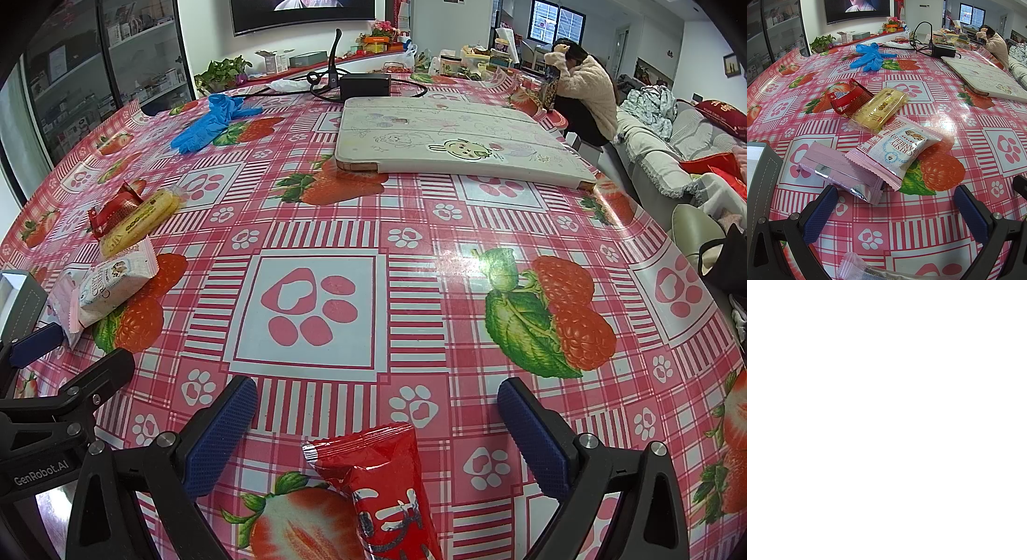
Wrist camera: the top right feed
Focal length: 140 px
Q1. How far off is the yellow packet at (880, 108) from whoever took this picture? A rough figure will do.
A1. 6 inches

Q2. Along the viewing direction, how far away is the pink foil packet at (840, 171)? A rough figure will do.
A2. 4 inches

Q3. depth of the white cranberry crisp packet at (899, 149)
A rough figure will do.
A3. 4 inches

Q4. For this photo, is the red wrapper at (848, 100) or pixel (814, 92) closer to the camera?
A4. the red wrapper at (848, 100)

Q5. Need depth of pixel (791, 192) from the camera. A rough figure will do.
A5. 4 inches

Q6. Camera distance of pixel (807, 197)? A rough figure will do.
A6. 4 inches

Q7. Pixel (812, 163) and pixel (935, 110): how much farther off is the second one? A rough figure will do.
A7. 2 inches

